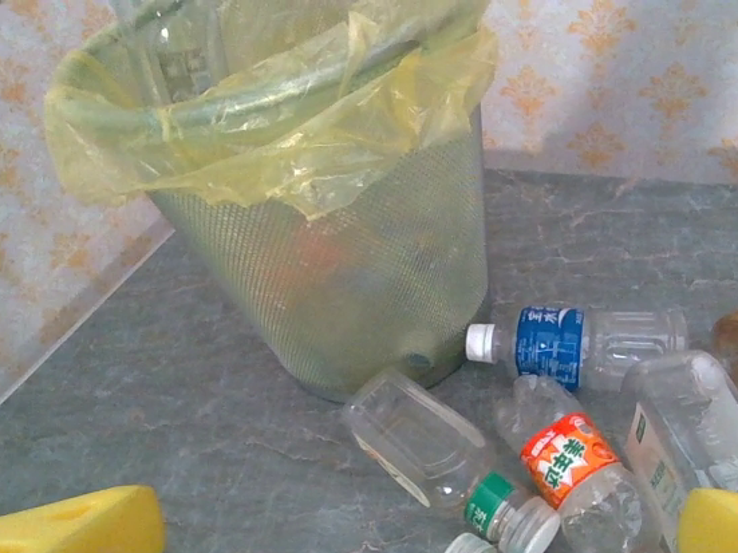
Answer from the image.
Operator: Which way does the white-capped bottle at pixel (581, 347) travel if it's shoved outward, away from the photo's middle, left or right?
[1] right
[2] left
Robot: [1] right
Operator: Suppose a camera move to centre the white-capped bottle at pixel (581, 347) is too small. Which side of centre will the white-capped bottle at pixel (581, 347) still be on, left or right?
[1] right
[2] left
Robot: [1] right
